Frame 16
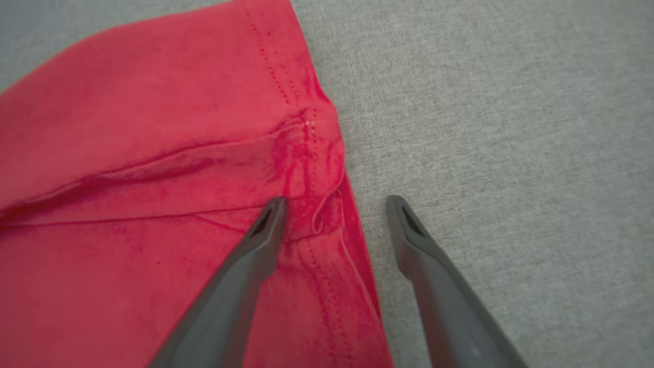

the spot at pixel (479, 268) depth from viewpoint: 9.2 cm
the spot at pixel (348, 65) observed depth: 11.7 cm
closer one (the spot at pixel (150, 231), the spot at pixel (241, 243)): The spot at pixel (241, 243)
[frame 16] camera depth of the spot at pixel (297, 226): 9.7 cm
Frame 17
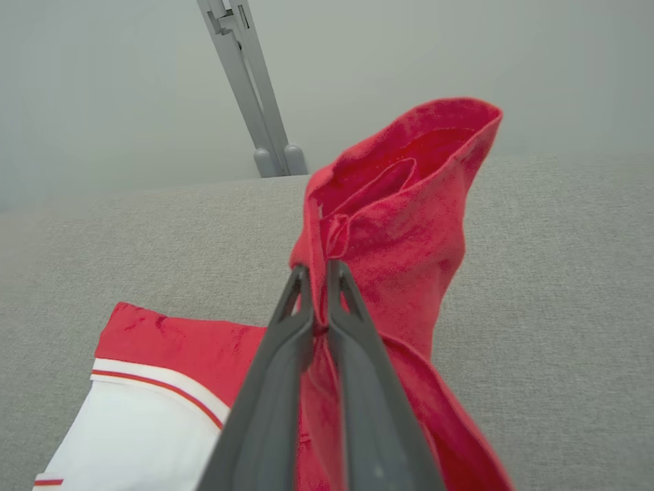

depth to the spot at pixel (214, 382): 23.4 cm
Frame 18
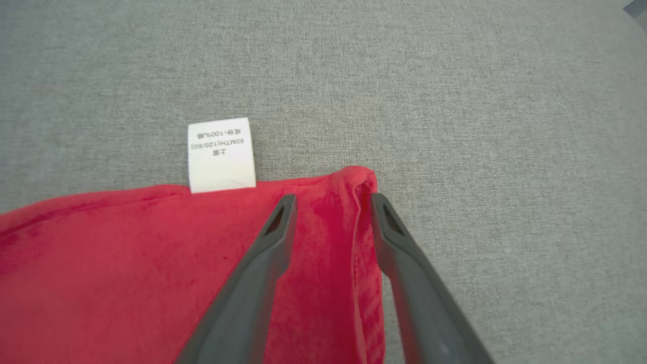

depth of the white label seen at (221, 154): 10.7 cm
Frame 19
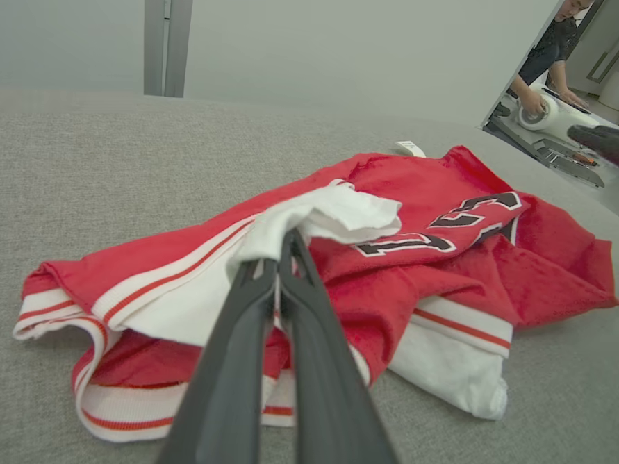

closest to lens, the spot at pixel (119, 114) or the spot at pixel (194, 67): The spot at pixel (119, 114)
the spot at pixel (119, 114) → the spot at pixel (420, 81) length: 83.4 cm
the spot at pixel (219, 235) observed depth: 18.1 cm
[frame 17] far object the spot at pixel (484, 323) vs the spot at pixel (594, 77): The spot at pixel (594, 77)
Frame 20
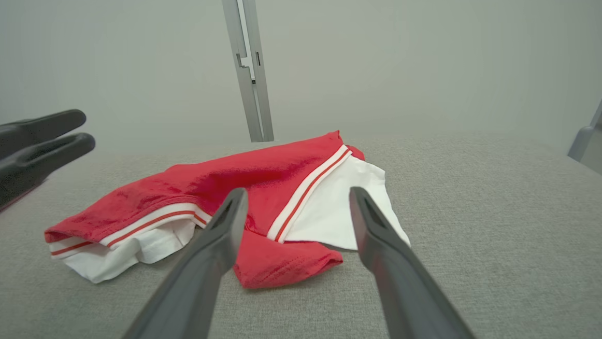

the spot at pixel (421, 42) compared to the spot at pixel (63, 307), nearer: The spot at pixel (63, 307)
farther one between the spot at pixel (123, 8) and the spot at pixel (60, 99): The spot at pixel (60, 99)
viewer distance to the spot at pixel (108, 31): 67.9 cm
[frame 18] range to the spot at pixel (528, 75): 15.8 cm
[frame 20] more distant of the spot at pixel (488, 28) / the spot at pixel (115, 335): The spot at pixel (488, 28)
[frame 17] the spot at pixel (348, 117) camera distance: 66.0 cm
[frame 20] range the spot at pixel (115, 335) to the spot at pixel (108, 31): 81.4 cm
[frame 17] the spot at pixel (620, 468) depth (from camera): 19.7 cm
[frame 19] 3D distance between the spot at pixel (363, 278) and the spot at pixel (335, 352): 9.5 cm
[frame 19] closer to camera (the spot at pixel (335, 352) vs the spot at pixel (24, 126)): The spot at pixel (335, 352)
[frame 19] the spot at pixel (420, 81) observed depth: 92.0 cm
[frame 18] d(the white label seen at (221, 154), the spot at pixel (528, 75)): 19.5 cm
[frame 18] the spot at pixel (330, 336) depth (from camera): 9.9 cm
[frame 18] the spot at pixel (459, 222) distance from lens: 12.5 cm
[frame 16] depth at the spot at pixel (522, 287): 9.0 cm
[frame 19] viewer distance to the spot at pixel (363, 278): 16.1 cm
